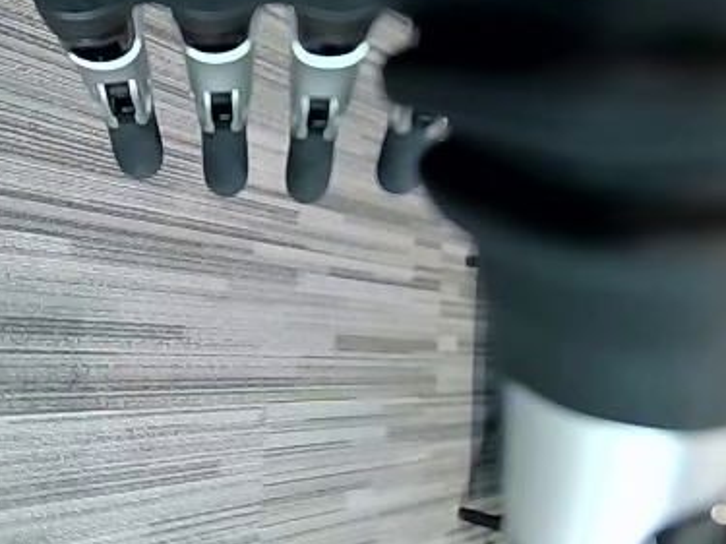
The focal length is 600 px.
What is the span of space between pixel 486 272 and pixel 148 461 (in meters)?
0.721

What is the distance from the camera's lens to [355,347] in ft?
3.238

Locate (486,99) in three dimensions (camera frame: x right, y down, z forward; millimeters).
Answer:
(12, -17, 60)

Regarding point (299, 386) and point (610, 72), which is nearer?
point (610, 72)

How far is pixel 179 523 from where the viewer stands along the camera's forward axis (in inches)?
28.92

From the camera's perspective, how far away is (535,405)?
7.9cm

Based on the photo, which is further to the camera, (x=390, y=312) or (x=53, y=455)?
(x=390, y=312)

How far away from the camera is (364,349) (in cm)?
100.5

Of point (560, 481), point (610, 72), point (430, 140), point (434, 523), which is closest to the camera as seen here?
point (610, 72)

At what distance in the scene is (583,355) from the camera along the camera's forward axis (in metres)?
0.072

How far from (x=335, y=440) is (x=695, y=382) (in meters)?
0.921

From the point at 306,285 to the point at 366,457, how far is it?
1.068 ft

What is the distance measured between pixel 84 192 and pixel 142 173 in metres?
0.530

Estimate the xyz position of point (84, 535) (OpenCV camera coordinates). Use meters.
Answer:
(-0.311, 0.294, 0.639)

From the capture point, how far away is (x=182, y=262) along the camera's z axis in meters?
0.735

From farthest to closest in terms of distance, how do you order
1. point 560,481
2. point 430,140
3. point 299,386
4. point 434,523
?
point 434,523 > point 299,386 > point 430,140 > point 560,481

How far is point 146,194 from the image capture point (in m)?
0.695

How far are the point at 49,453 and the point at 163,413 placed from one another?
141 mm

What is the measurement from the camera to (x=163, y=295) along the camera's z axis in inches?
28.18

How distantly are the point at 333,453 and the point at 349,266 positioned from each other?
0.300 meters

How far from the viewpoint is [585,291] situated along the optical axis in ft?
0.216

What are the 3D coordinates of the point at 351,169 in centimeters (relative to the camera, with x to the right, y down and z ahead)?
(-2.1, -16.5, 97.7)
